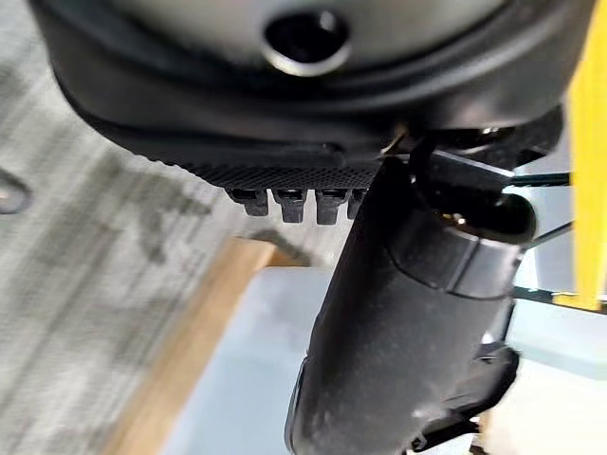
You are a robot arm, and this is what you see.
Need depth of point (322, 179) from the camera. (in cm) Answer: 9.5 centimetres.
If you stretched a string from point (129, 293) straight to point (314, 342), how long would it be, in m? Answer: Just about 0.543 metres.
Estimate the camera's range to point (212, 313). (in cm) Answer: The depth is 54.4 centimetres.
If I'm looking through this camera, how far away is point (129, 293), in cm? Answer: 50.5 centimetres, roughly.
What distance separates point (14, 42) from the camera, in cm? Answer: 38.4 centimetres from the camera.
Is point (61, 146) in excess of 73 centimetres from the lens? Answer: no
